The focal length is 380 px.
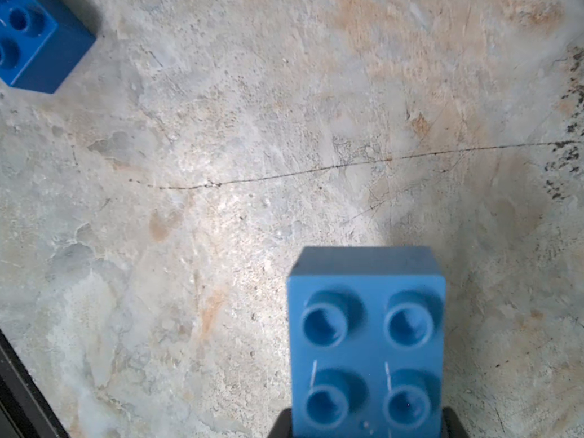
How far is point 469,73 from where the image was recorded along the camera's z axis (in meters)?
0.145

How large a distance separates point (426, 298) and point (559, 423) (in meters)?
0.147

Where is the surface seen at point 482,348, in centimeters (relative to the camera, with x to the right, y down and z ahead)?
(8.6, 5.4, 15.9)

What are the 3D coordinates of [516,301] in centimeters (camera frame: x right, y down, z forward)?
(9.9, 3.4, 15.3)

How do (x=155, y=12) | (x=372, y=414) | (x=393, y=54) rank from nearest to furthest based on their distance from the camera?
(x=372, y=414), (x=393, y=54), (x=155, y=12)

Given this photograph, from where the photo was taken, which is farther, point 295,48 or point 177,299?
point 177,299

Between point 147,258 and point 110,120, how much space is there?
2.32 inches

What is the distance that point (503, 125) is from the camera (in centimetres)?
14.4

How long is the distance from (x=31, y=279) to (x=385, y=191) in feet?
0.559

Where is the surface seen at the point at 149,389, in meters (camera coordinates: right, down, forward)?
(-0.066, 0.076, 0.199)

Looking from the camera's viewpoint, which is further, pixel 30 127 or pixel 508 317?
pixel 30 127

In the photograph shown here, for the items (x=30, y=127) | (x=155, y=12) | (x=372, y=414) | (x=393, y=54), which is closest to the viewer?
(x=372, y=414)

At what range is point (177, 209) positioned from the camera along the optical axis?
18.2cm

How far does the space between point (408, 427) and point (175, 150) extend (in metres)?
0.144

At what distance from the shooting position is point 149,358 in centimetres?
19.7

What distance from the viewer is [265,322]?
0.592ft

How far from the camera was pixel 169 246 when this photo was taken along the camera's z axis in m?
0.185

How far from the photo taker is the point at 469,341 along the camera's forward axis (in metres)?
0.160

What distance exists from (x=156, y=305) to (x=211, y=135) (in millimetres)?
78

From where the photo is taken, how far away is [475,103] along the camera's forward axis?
0.146m

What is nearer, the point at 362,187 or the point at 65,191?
the point at 362,187

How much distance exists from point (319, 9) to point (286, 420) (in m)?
0.140

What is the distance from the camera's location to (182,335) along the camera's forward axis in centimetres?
19.1
